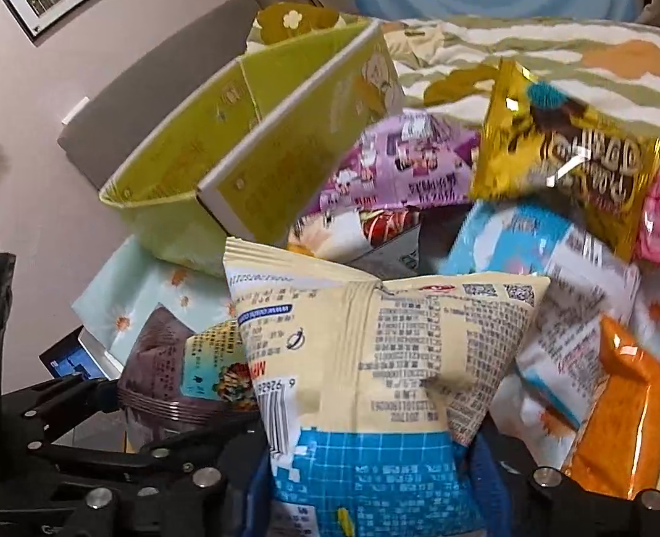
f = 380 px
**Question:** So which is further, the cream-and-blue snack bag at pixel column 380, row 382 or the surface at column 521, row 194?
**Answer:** The surface at column 521, row 194.

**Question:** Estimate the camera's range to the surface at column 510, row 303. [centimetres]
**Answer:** ~9.9cm.

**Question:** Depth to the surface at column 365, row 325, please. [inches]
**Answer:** ~3.7in.

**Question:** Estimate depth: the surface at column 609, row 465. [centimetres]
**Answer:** ~9.5cm.

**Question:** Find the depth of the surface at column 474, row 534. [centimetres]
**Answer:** ~8.0cm.

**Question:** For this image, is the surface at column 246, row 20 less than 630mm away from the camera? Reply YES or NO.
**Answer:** NO.

